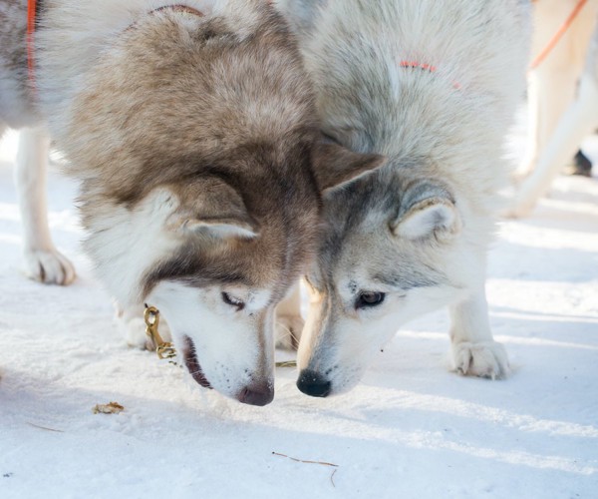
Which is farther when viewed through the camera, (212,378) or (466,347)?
(466,347)

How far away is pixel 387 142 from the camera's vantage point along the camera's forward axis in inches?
114

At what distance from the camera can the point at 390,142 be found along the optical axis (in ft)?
9.46

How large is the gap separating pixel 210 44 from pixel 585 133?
388 centimetres

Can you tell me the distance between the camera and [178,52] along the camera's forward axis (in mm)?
2422

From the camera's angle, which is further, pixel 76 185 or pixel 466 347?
pixel 466 347

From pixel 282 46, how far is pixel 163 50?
0.43 metres

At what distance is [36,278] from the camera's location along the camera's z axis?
411cm

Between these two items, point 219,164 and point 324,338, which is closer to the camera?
point 219,164

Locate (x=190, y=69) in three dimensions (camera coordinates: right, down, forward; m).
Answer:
(-0.32, -0.53, 2.41)

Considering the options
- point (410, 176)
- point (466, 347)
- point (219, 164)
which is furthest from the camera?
point (466, 347)

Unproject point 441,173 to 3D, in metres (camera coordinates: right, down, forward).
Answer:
(0.51, -0.27, 2.89)

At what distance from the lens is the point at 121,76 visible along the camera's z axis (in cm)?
241

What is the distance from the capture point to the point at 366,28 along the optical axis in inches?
120

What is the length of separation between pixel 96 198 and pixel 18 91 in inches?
23.5

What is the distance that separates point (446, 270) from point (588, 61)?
330 cm

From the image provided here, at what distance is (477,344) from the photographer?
3.40m

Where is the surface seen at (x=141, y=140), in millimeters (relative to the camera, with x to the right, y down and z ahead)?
(-464, -321, 2377)

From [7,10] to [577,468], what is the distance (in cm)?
237

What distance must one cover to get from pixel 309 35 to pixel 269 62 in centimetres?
73

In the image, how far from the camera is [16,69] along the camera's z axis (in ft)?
8.89

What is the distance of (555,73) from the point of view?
6.32m

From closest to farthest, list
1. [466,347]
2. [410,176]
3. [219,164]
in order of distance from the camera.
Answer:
1. [219,164]
2. [410,176]
3. [466,347]
